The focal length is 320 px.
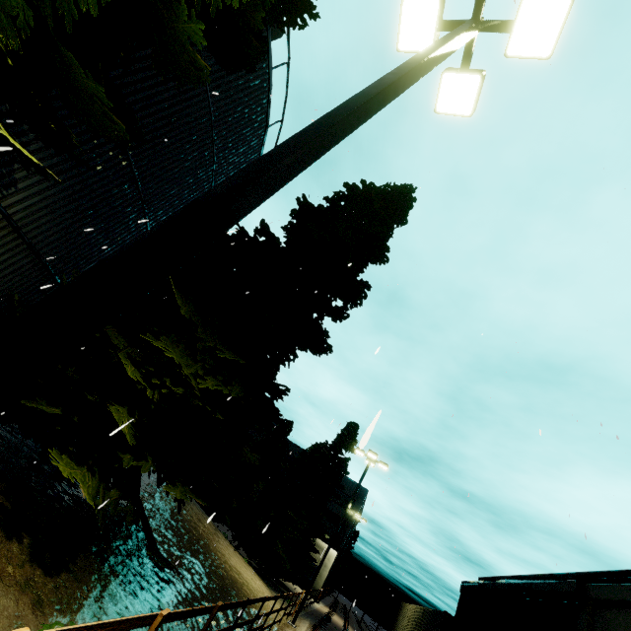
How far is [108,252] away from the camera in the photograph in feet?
32.2

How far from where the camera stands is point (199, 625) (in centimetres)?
776

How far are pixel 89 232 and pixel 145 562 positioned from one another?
343 inches

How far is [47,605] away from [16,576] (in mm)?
631

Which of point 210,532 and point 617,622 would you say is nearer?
point 617,622

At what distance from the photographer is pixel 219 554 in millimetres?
15711

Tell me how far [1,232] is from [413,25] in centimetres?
904

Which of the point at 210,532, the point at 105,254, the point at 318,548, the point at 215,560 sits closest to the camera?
the point at 105,254

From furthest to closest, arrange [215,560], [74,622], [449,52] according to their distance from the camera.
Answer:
[215,560] → [74,622] → [449,52]

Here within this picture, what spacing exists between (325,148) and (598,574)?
8003 millimetres

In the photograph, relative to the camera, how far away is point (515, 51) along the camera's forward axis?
4.87 m

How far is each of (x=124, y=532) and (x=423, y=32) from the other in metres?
13.0

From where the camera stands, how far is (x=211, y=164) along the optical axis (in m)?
11.2

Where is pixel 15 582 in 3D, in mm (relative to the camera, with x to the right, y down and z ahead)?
(-4275, 3797, 4492)

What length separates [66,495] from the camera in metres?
7.50

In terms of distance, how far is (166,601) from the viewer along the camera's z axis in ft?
23.4

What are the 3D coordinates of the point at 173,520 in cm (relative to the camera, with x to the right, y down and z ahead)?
(-613, 880, 1357)

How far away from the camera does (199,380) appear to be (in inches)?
289

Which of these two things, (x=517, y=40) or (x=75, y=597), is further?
(x=75, y=597)

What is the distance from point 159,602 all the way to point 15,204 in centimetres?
910

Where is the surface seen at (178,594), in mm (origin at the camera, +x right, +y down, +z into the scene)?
(-3459, 7056, 7992)

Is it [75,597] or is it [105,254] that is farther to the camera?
[105,254]

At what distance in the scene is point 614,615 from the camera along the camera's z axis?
4297mm
